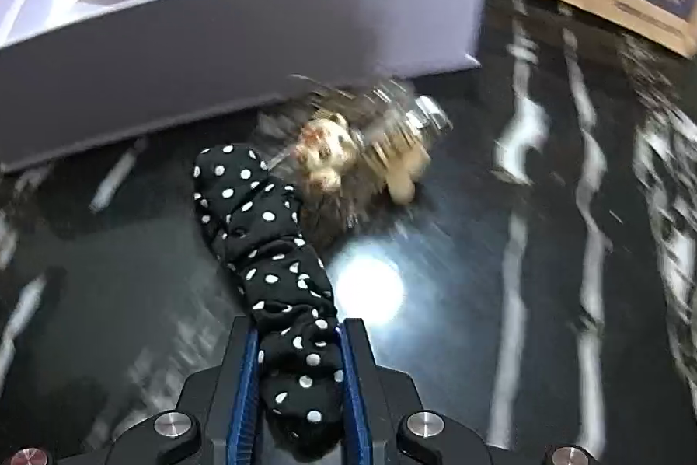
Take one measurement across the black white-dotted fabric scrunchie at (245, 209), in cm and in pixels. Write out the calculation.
Actual size ~ 2.2 cm
Opposite edges: (243, 296), (322, 267)
Apparent size = sqrt((322 - 243)**2 + (296 - 267)**2) = 84 px
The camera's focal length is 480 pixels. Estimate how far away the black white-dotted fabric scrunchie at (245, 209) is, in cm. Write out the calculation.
Distance from the camera = focal length * actual size / apparent size = 480 * 2.2 / 84 = 12.6 cm
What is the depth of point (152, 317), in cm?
14.2
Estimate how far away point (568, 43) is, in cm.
22.1
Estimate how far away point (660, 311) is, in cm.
12.7
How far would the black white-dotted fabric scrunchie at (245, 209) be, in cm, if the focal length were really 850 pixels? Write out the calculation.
Distance from the camera = focal length * actual size / apparent size = 850 * 2.2 / 84 = 22.3 cm
